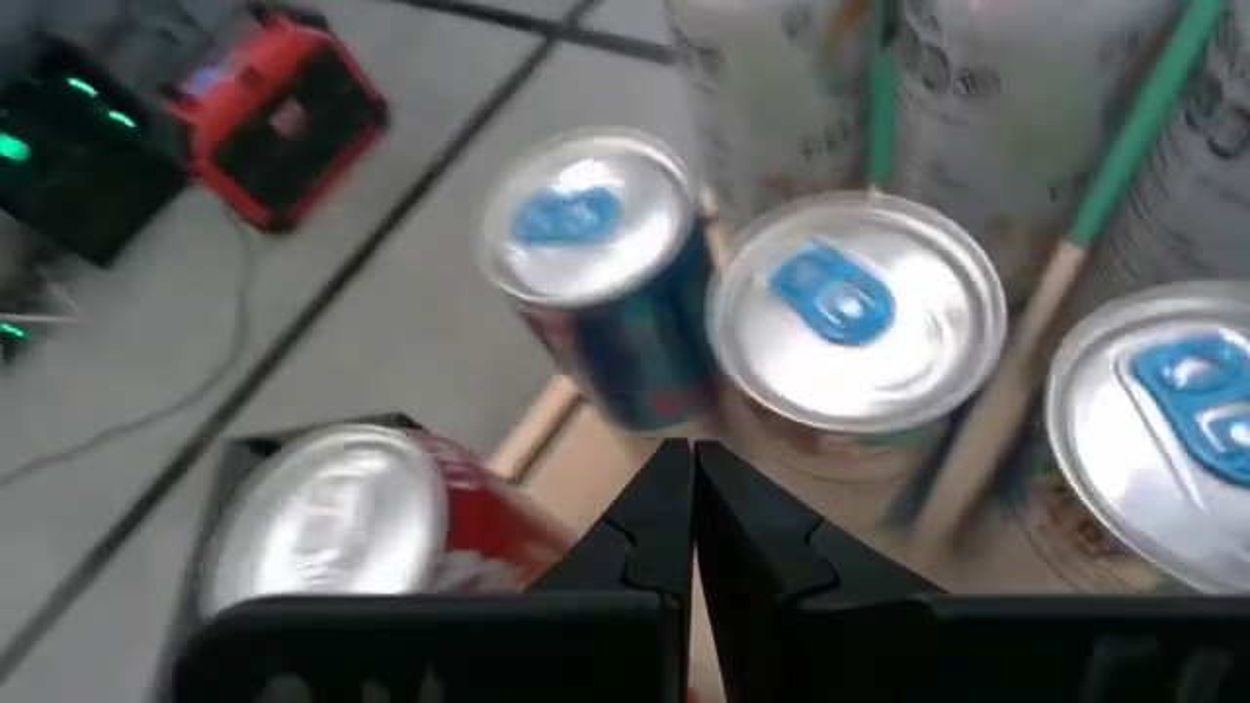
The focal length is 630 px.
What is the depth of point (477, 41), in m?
1.982
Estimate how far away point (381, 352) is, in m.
1.496
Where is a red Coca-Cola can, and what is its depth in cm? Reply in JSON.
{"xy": [372, 514], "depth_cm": 13.4}
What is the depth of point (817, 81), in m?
0.158
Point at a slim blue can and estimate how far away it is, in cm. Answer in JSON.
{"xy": [596, 256], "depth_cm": 13.8}
